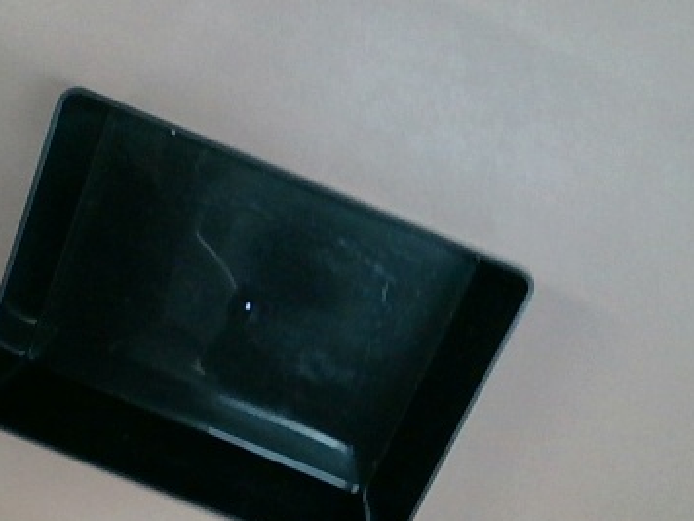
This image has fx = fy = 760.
What is the distance between the camera and the box at 201,463? Spell it out. Fifty-five centimetres
What is the distance between the box at 201,463 and the spot at 180,463, measured point to point? Spell it out. Two centimetres
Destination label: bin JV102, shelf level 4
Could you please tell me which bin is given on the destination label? Bin JV102
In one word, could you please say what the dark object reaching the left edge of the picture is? Container
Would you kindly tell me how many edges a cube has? A cube has 12 edges.
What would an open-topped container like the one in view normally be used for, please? It is normally used for holding or storing items.
From where this photo was taken, how far away is the spot at 665,159? Spell it out. Fifty-eight centimetres
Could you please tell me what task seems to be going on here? No clear task is visible, as the view only shows an empty dark container on a plain surface.
